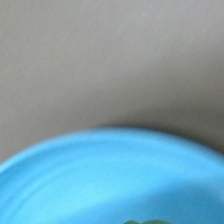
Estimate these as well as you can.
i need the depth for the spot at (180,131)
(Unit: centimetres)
That's 22.4 cm.
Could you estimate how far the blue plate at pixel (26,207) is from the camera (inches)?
Somewhere near 9.5 in.
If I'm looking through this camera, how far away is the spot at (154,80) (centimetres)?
22.3 cm, roughly.
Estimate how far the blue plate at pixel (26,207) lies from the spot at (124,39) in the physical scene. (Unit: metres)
Just about 0.102 m.
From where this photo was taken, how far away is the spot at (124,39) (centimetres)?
About 22.3 cm from the camera.
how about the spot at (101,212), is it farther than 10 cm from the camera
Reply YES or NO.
YES
